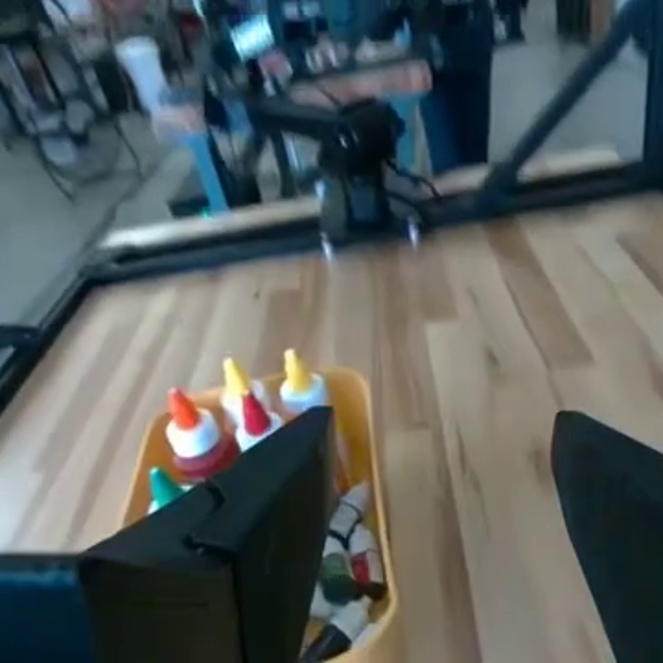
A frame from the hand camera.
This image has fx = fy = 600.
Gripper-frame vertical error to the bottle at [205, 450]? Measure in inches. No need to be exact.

down 5 inches

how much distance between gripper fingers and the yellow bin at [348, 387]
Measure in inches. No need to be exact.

11 inches

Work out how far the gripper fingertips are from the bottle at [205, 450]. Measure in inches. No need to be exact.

11 inches

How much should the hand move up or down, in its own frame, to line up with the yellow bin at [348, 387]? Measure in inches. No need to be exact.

down 4 inches

